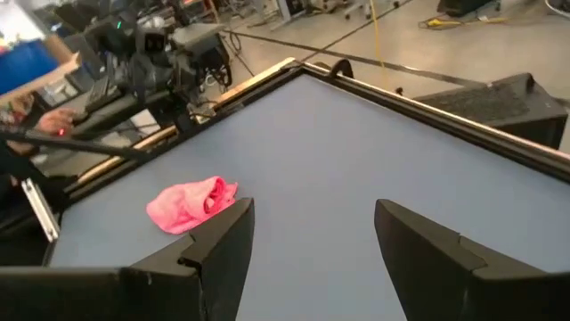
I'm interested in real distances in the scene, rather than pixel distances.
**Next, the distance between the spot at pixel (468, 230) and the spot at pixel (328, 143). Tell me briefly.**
Around 0.278 m.

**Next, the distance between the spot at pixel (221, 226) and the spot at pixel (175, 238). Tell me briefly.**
Around 0.462 m.

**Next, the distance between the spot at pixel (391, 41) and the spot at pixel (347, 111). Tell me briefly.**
Around 2.467 m.

